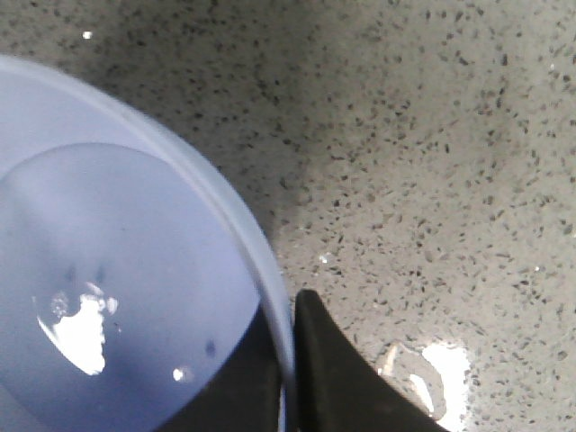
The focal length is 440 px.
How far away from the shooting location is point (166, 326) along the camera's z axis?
0.150m

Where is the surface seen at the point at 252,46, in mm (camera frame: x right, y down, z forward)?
(-14, -57, 157)

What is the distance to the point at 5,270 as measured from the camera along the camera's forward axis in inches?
5.90

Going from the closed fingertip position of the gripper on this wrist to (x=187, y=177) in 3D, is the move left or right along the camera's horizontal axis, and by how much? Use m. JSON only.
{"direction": "left", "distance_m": 0.030}

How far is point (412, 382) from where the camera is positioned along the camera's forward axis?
16.6 cm

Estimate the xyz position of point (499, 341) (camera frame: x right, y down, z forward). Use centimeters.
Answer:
(7.5, 4.9, 16.0)

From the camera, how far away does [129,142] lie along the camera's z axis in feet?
0.438

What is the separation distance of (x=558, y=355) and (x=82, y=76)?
0.658 feet

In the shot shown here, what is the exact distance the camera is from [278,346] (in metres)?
0.087

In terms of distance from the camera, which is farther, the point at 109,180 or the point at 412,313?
the point at 412,313

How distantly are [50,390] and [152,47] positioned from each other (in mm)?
126

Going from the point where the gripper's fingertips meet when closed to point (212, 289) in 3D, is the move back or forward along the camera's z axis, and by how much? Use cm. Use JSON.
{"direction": "forward", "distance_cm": 2.6}

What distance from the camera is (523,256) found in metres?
0.155

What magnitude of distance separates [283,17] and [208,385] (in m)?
0.125

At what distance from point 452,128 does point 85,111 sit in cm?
11.6

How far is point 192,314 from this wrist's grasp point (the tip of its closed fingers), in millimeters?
45

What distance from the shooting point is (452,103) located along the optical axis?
0.497ft

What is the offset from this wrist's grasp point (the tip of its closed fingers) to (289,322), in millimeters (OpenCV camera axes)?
(-1, -6, -17)

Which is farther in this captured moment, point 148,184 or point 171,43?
point 171,43

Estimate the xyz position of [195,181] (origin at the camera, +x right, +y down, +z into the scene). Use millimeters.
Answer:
(-27, -7, 123)

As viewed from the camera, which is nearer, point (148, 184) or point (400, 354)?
point (148, 184)

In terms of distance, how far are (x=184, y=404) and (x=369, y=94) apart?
12.4 centimetres

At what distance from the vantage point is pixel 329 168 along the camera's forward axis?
159mm

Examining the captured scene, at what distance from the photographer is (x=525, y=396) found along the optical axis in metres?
0.162

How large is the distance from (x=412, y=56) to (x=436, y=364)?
11.1cm
